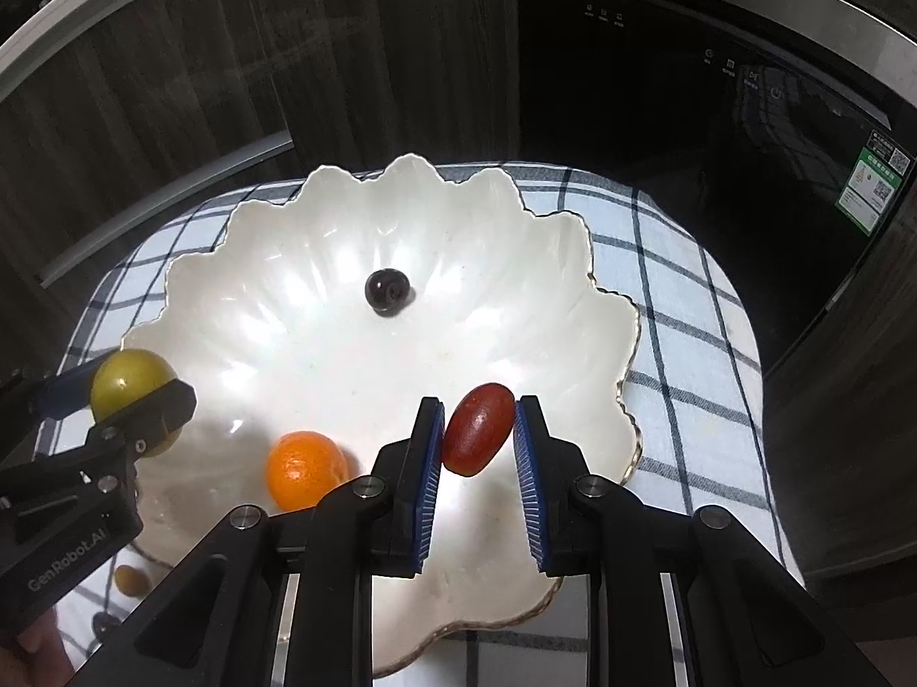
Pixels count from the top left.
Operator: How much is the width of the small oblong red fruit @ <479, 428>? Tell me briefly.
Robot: Probably around 1.7cm.
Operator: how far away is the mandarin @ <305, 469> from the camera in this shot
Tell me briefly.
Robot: Maybe 16.1cm.
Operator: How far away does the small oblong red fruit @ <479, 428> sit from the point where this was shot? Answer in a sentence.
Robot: That's 11.2cm.
